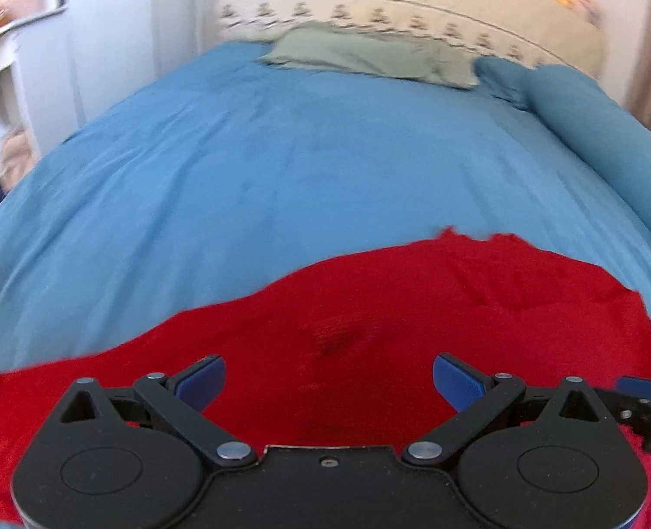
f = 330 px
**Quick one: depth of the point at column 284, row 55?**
About 32.4 in

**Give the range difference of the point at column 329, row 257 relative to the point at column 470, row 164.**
About -6.7 in

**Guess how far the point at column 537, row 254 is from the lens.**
About 12.0 in

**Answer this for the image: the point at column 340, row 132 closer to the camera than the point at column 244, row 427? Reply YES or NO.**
NO

